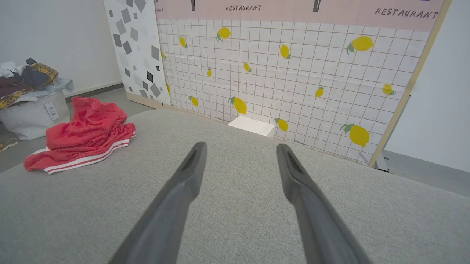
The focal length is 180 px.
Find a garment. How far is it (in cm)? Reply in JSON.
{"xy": [84, 135], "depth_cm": 32.9}
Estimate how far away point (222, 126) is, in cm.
49.5
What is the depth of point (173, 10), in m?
0.977
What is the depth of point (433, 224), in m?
0.243
